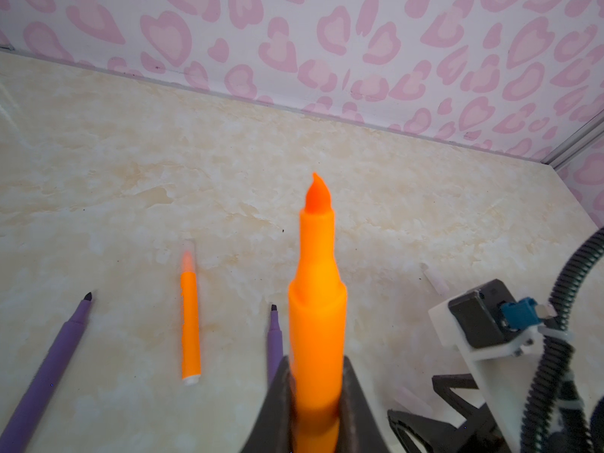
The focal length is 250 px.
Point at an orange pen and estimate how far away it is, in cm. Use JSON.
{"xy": [313, 400], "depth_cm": 6.6}
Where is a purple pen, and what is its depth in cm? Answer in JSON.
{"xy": [19, 430], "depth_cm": 18.0}
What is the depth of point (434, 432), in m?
0.175
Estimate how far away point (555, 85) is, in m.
0.519
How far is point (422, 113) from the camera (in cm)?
54.6
